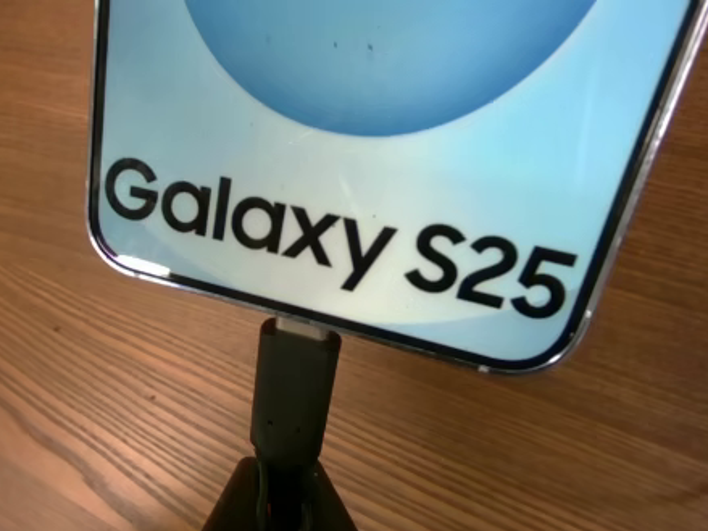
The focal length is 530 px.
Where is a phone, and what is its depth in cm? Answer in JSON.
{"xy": [371, 160], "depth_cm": 6.3}
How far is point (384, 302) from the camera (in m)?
0.066
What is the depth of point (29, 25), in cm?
43.8
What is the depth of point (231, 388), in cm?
33.7
